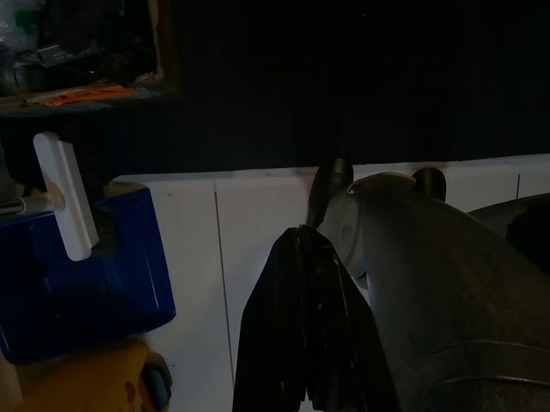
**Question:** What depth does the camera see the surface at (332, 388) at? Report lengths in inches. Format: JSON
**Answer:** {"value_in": 2.6}

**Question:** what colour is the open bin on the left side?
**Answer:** the open bin is blue.

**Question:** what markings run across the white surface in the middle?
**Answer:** thin dark straight lines

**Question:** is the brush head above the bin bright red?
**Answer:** no, the brush head is white.

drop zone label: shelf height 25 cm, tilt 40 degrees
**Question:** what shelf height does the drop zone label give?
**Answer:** 25 cm

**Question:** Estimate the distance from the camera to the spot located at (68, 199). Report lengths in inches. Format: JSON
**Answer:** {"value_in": 22.6}

